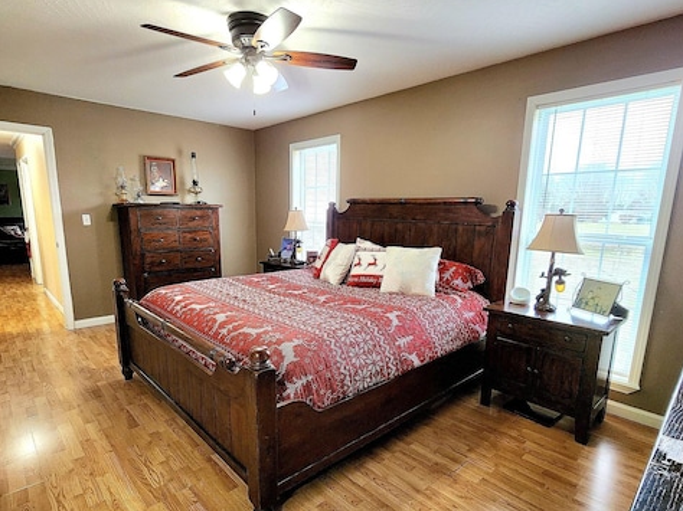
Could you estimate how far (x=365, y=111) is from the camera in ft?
13.4

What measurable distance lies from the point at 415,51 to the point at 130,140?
3.35 m

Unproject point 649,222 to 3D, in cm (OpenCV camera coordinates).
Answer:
(191, -19, 248)

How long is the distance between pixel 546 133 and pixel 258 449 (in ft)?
9.20

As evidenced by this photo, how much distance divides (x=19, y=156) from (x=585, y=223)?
782cm

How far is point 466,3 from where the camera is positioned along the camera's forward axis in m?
2.21

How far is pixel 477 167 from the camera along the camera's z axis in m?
3.23

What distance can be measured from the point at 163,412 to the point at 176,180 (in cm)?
322

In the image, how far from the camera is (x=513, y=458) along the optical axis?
210 centimetres

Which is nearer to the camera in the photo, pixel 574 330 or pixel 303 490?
pixel 303 490

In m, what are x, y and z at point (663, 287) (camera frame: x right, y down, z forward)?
(1.97, 0.21, 2.42)

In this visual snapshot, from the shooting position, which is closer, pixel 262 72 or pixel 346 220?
pixel 262 72

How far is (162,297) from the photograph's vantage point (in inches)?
105

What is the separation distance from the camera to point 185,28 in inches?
98.2

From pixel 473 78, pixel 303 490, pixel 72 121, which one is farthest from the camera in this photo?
pixel 72 121

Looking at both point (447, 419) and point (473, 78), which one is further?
point (473, 78)

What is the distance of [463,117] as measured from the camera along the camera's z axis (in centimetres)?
330

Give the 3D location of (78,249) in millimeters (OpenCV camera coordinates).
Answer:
(-2881, -48, 4204)

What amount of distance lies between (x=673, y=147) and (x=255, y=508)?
2.96 m

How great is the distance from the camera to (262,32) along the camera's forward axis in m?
2.04

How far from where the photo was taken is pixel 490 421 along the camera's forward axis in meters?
2.48

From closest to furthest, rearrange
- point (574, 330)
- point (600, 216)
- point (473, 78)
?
point (574, 330) < point (600, 216) < point (473, 78)

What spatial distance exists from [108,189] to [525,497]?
186 inches
